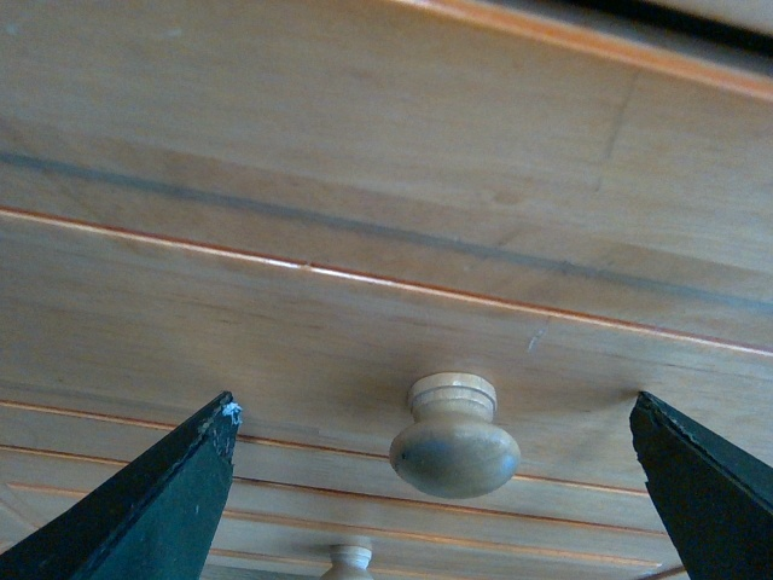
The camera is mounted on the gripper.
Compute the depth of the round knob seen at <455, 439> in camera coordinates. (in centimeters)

8.6

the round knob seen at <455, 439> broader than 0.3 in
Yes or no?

yes

